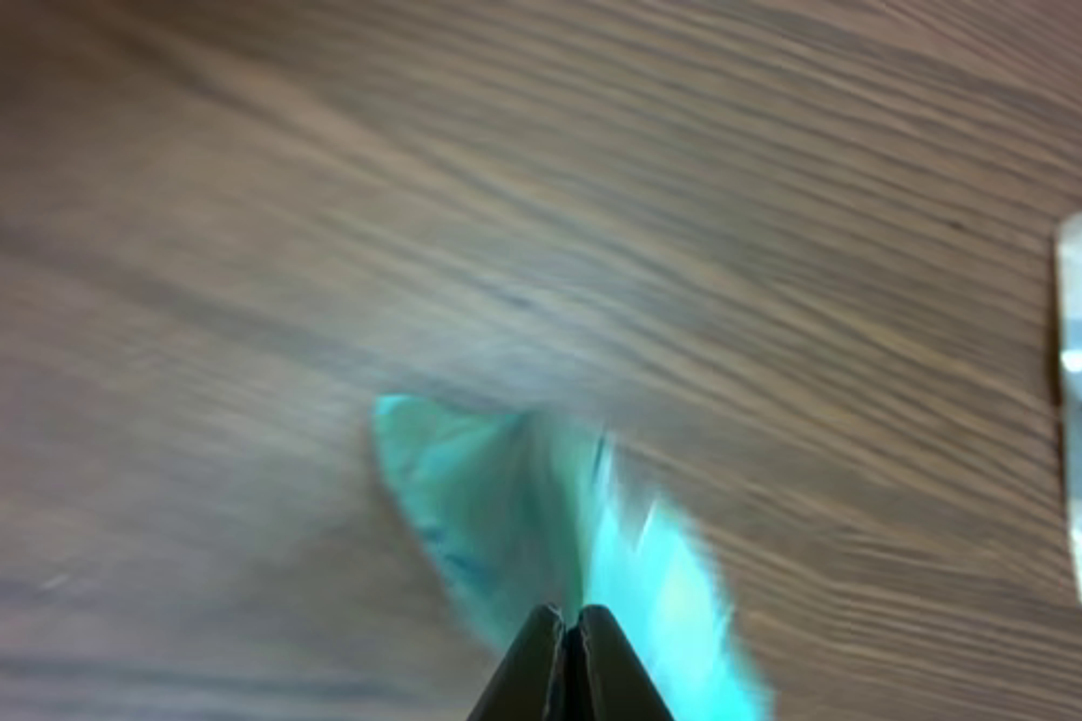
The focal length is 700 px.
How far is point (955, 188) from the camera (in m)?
0.272
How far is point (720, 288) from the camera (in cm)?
24.5
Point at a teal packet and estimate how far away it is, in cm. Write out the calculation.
Pixel: (543, 527)
Edges: (494, 649), (657, 491)
Apparent span = sqrt((657 - 494)**2 + (649 - 491)**2) = 227 px
Actual span ~ 7.2 cm
Distance from the camera = focal length * actual span / apparent span = 700 * 7.2 / 227 = 22.2 cm
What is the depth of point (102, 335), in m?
0.202
